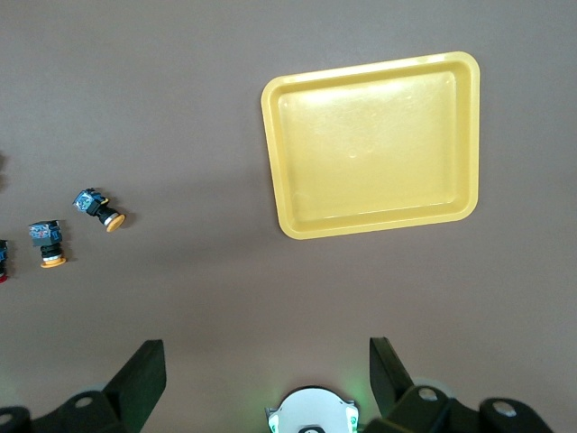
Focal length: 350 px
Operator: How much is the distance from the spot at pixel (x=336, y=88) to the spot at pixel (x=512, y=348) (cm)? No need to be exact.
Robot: 60
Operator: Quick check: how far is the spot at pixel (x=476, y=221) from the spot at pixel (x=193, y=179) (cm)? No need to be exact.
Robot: 50
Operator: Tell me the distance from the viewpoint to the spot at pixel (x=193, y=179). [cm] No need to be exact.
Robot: 60
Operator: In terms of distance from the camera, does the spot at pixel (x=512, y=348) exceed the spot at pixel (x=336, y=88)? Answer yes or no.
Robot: yes
